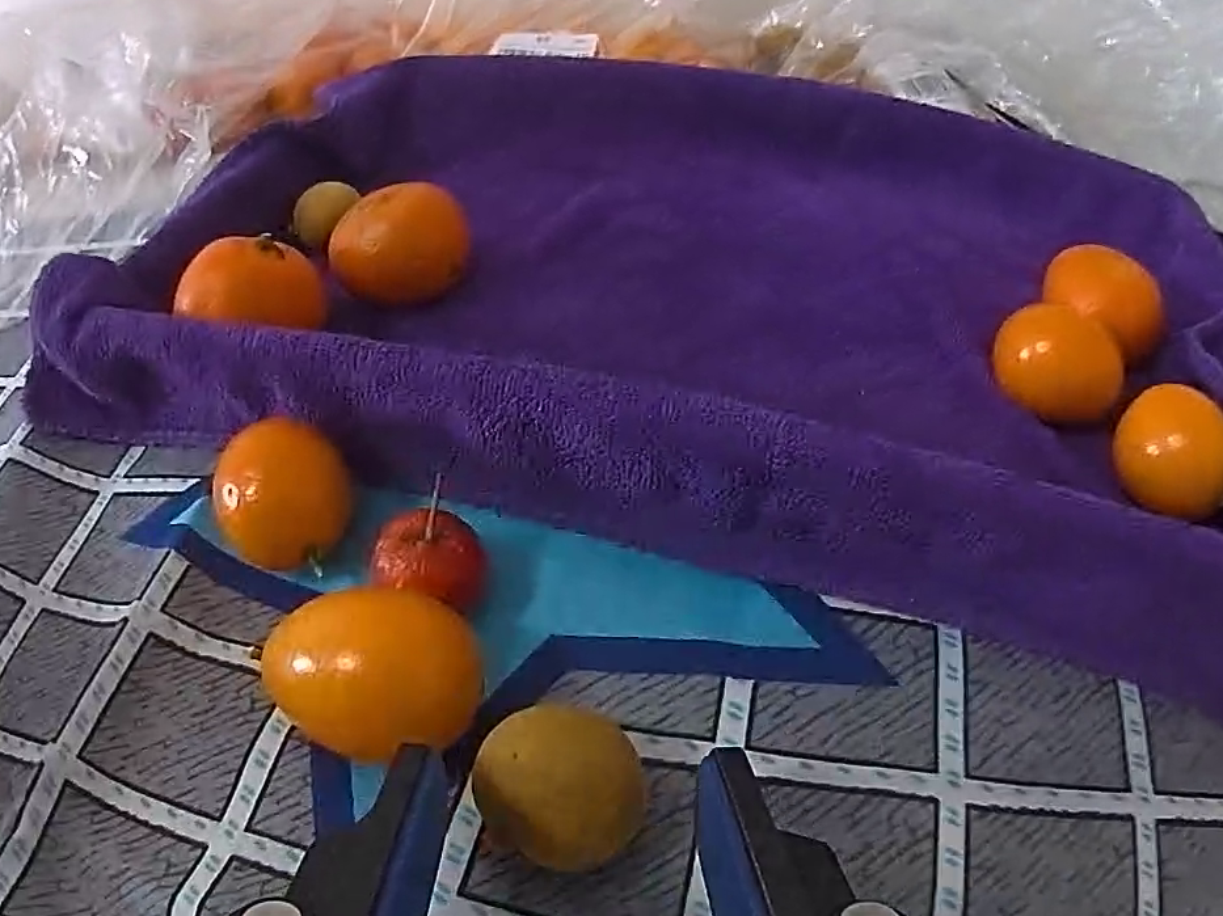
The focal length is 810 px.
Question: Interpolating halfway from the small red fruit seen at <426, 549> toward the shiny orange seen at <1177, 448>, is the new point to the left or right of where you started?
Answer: right

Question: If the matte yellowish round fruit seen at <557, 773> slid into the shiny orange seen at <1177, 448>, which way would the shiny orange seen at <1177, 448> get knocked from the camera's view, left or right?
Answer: right

